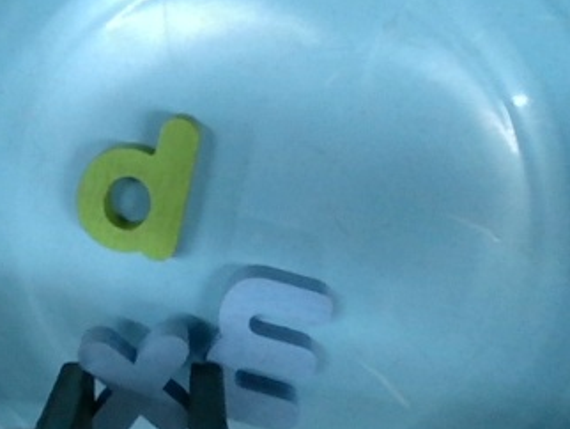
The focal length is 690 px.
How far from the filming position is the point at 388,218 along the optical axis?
159mm

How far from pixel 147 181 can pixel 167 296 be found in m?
0.031

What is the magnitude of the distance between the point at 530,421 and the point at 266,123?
9.1 centimetres

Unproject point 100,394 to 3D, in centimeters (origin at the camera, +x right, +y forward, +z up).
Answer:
(-4.4, 16.0, -4.2)

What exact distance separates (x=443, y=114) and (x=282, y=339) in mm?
62

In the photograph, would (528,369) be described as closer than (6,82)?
No

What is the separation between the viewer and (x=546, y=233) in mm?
160

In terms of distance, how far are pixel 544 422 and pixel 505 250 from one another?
0.134 feet

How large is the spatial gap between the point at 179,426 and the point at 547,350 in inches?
3.35

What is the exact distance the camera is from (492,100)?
0.502ft

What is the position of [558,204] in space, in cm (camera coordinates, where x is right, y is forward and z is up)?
(5.8, 15.8, 0.2)

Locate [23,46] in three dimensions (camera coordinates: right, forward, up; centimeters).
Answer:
(-5.8, 14.5, 3.7)

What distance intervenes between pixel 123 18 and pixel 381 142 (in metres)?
0.063

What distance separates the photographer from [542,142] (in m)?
0.155

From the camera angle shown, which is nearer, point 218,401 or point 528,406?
point 218,401

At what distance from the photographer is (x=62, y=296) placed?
0.534ft

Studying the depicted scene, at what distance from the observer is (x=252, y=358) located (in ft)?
0.532

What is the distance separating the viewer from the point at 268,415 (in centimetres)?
16.6

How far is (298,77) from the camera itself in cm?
15.1

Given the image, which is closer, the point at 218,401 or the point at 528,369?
the point at 218,401

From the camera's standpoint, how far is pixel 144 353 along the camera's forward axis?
155 mm
